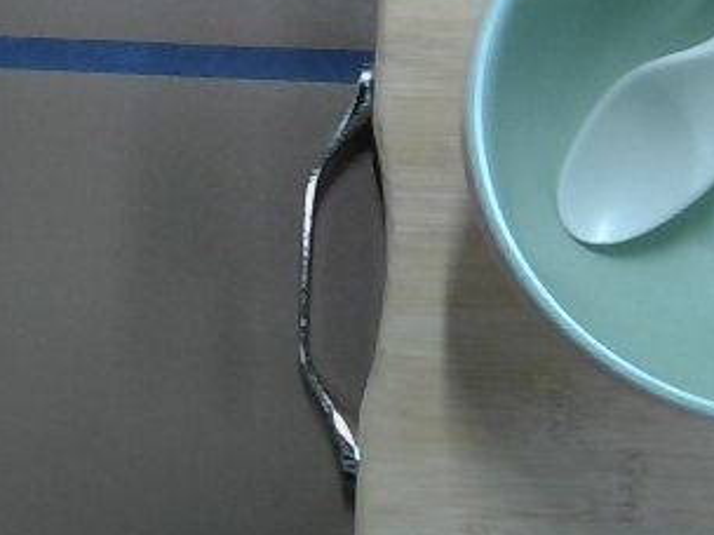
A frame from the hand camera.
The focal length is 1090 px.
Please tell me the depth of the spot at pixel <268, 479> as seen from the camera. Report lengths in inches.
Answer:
12.3 in
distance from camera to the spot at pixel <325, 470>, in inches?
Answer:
12.3 in
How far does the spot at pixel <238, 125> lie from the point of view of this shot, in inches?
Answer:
12.7 in
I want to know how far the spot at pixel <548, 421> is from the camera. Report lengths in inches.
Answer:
11.6 in
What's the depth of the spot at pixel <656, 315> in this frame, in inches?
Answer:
10.4 in
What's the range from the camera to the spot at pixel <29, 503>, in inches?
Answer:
12.3 in
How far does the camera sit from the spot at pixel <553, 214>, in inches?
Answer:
10.7 in
